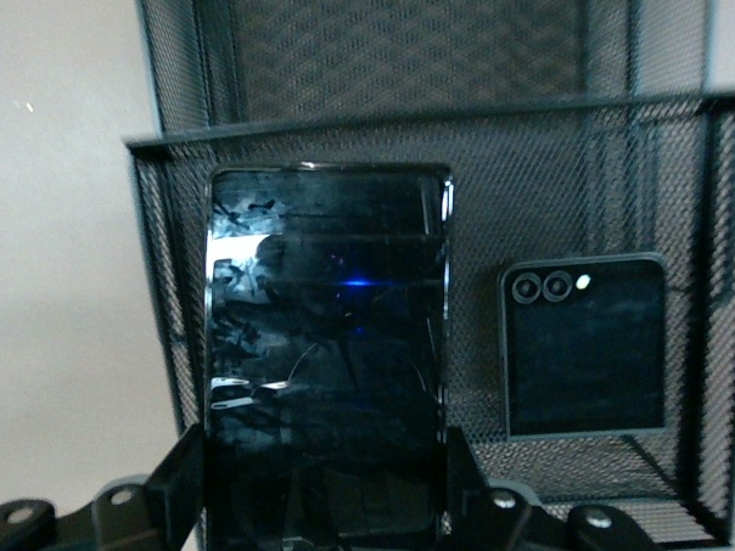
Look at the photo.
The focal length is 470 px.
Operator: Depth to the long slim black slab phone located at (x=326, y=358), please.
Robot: around 13.6 cm
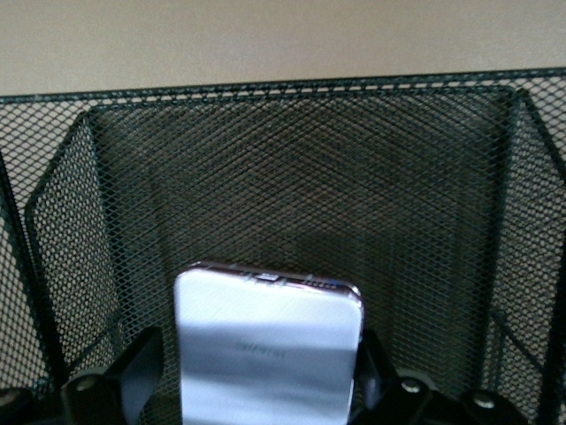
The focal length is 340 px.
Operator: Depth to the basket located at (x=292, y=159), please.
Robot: around 20.0 cm
